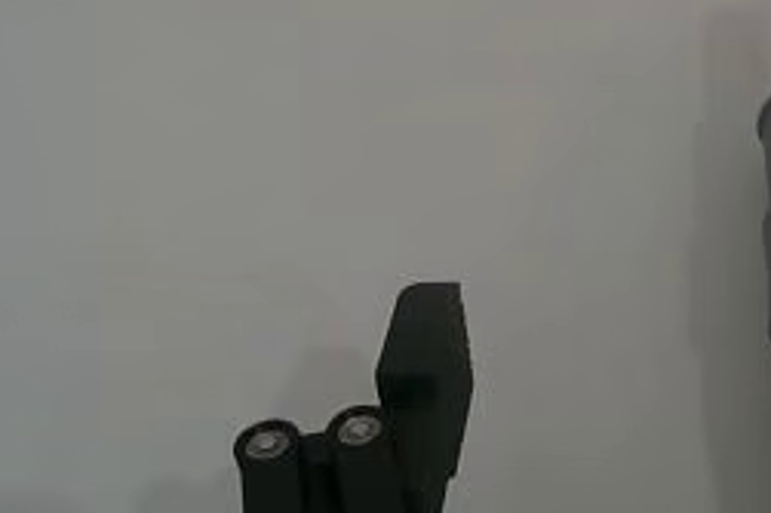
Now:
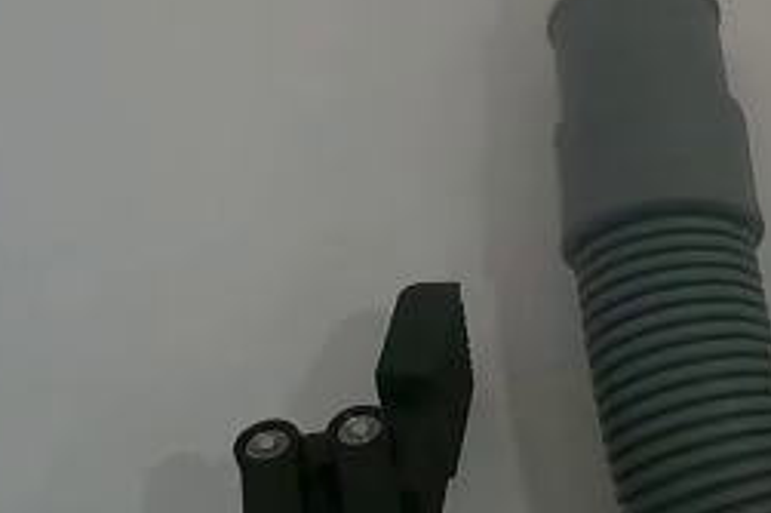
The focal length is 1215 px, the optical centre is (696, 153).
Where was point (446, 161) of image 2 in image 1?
[663, 245]
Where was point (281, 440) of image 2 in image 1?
on the gripper
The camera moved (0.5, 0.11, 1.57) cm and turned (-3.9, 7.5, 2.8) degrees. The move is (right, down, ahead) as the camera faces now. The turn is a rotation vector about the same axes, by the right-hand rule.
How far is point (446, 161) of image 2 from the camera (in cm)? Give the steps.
In image 1: (663, 245)
Lens distortion: small
Without the rotation = (663, 245) rotated by (3.9, -7.5, -2.8) degrees = (505, 168)
Shift in x = 505 − 446 = 59 px
Pixels from centre = 505 − 696 = -191 px
Depth = (focal length × move right − pixels from centre × move ahead) / shift = (1215 × 0.5 − (-191) × 1.57) / 59 = (607.5 − (-299.87)) / 59 = 907.37 / 59 = 15.4 cm
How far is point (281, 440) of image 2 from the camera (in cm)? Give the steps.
In image 1: it moves with the camera, so can't triangulate
Depth ≈ 13.1 cm
